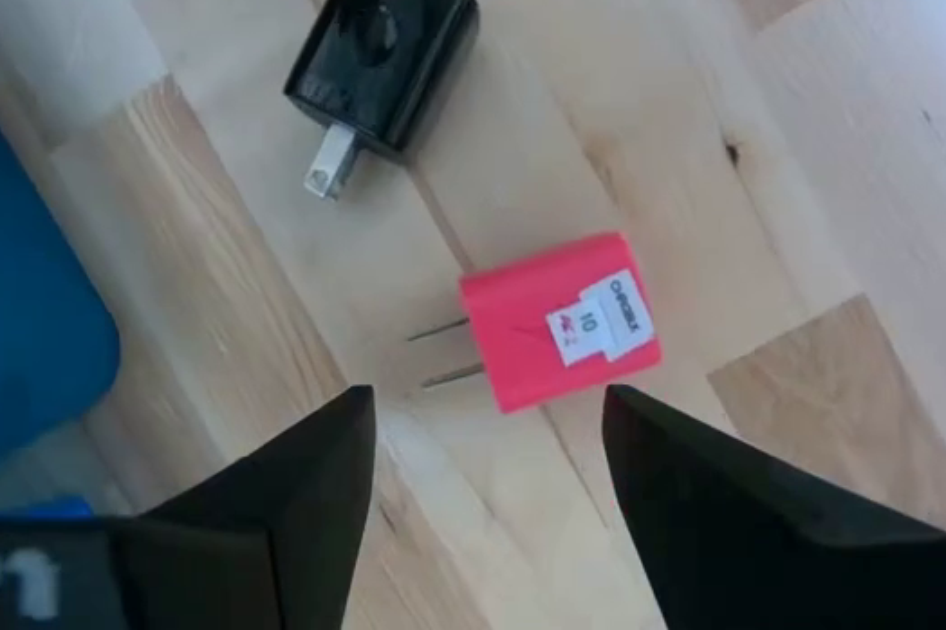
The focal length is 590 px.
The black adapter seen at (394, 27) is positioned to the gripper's left.
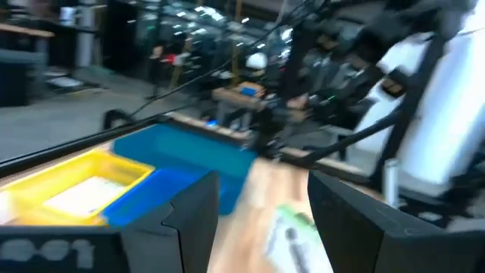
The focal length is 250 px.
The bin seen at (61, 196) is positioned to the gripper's left.
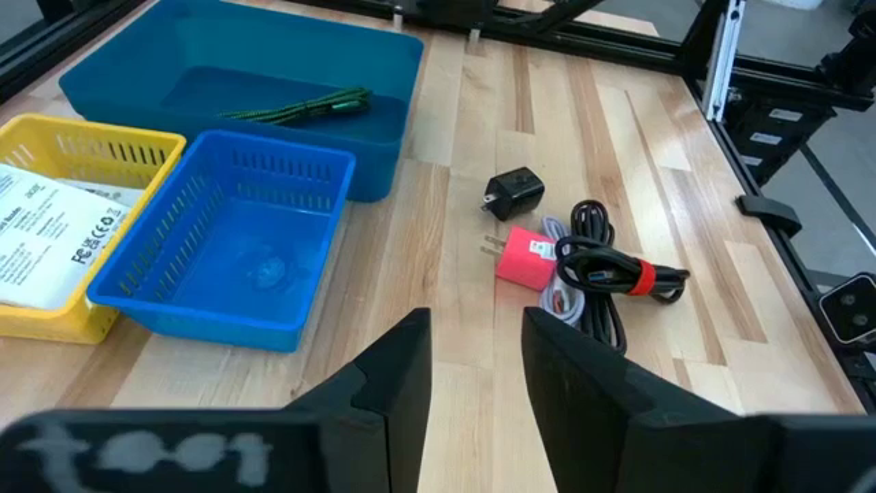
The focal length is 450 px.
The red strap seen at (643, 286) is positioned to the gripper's right.
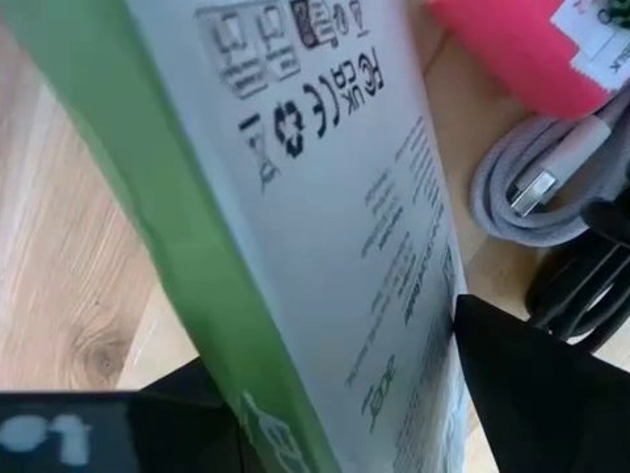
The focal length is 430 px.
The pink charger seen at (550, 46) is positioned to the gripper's right.
